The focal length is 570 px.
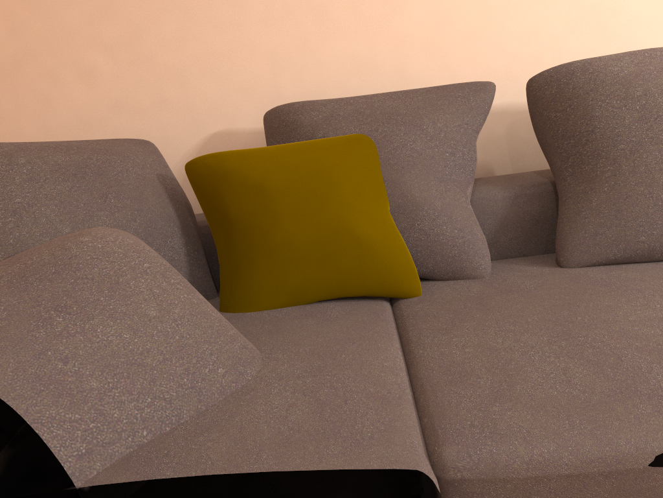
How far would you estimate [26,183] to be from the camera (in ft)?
4.70

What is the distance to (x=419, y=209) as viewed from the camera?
5.34 feet

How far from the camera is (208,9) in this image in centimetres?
206

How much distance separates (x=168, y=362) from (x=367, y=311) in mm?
595

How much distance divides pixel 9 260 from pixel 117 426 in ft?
1.50

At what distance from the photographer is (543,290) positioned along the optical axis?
143 cm

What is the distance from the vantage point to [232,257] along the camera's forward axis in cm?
157

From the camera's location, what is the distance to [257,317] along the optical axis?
148 cm

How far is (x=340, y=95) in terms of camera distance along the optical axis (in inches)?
84.2

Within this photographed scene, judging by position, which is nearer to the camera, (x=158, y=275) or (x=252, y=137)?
(x=158, y=275)

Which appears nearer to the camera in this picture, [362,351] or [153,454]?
[153,454]

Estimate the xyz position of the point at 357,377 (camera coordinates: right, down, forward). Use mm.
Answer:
(52, 254, 1140)

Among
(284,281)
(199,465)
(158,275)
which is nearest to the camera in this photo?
(199,465)

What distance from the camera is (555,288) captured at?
1429mm

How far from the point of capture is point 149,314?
3.52ft

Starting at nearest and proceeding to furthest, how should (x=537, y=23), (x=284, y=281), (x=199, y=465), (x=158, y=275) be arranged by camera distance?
(x=199, y=465) < (x=158, y=275) < (x=284, y=281) < (x=537, y=23)

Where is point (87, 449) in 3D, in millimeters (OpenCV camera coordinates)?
(-383, 313, 901)

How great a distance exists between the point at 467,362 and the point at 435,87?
1013mm

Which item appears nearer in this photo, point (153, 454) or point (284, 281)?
point (153, 454)

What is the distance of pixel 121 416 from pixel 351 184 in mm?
872

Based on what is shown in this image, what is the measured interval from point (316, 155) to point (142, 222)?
0.51 meters

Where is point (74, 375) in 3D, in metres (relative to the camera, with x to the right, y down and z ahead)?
(-0.42, 0.21, 0.94)

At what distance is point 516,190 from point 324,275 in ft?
2.26
